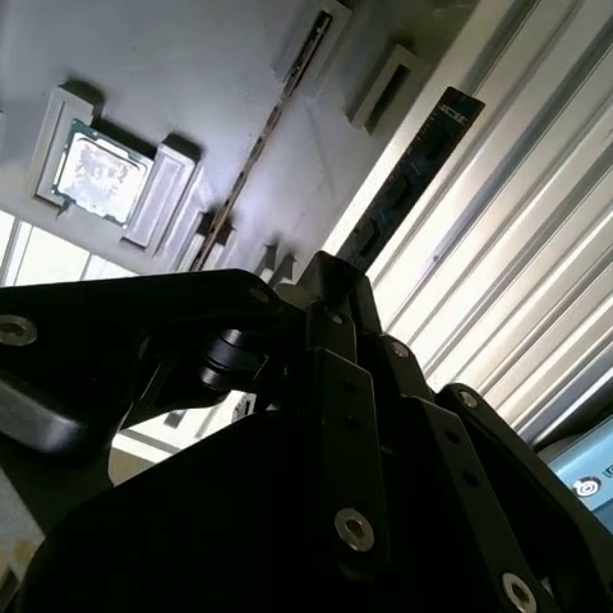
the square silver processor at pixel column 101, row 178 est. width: 37 mm
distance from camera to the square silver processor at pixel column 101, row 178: 228 mm
